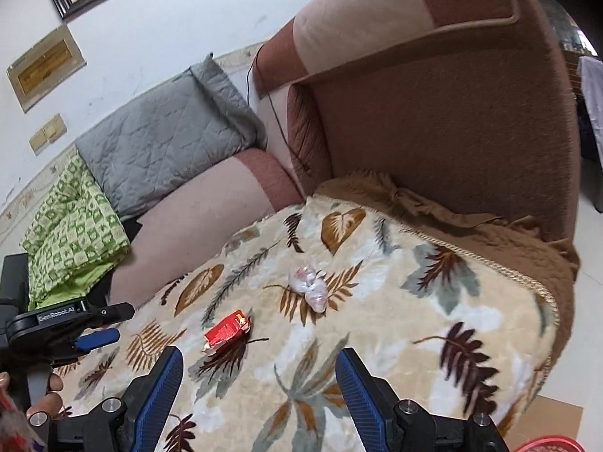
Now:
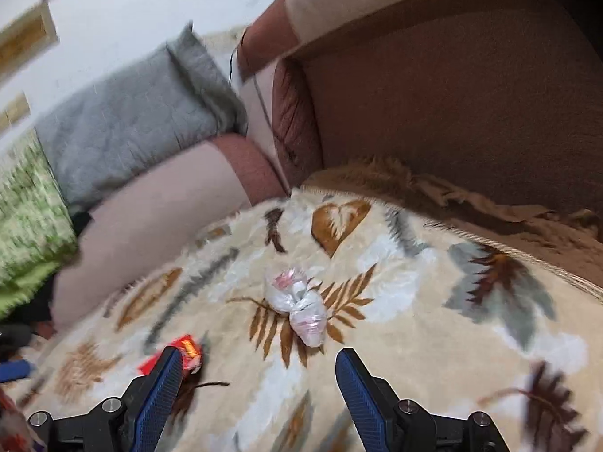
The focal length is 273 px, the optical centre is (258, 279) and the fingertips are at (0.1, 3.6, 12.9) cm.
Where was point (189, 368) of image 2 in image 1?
[243, 329]
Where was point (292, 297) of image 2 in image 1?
[306, 283]
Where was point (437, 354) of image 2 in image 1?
[391, 315]
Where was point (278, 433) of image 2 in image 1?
[299, 361]
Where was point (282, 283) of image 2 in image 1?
[299, 275]
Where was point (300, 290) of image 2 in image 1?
[311, 279]
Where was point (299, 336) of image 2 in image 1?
[311, 306]
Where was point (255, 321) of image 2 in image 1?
[283, 299]
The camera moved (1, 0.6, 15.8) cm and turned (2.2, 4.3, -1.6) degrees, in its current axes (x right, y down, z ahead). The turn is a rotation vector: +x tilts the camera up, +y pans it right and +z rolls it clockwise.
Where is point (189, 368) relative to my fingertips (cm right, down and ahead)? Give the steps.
Match in image 1: (243, 329)
Lens distortion: too large to triangulate
Depth by eye ≈ 26.0 cm
Right of the camera ≈ -7.0 cm
Down from the camera ≈ 8.9 cm
Offset = (right, down, depth) − fingertips = (-7.0, 8.9, 26.0) − (0.1, 3.6, 12.9) = (-7.1, 5.3, 13.1) cm
If I closed now, would that point be between the fingertips? no
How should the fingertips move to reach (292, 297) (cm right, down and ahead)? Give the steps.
Match in image 1: (306, 283)
Lens distortion: small
Corrected for the turn = (306, 283) rotated by (-2.2, -4.3, 1.6) degrees = (285, 294)
Parallax in x = 285 − 292 = -7 px, too small to triangulate
Depth by eye ≈ 25.3 cm
Right of the camera = (x − centre x) × depth / focal length = (292 − 258) × 25.3 / 273 = 3.2 cm
Down from the camera = (y − centre y) × depth / focal length = (297 − 279) × 25.3 / 273 = 1.7 cm
Offset = (right, down, depth) − fingertips = (3.2, 1.7, 25.3) − (0.1, 3.6, 12.9) = (3.1, -1.9, 12.4) cm
If I closed now, would that point be between the fingertips? no
